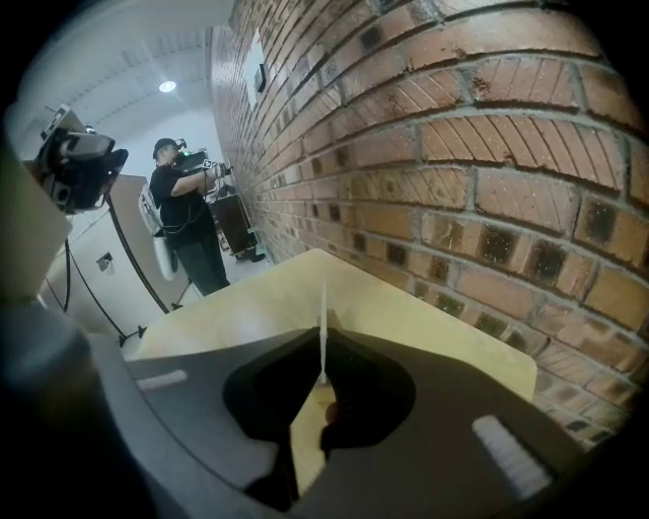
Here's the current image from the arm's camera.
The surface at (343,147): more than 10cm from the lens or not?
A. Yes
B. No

A.

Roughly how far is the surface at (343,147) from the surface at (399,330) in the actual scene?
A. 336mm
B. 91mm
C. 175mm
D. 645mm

A.

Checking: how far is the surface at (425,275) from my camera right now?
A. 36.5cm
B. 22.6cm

B.

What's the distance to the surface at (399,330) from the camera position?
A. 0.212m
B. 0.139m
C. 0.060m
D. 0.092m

A.

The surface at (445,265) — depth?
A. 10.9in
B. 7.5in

B.

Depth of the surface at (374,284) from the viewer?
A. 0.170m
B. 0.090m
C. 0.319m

C.

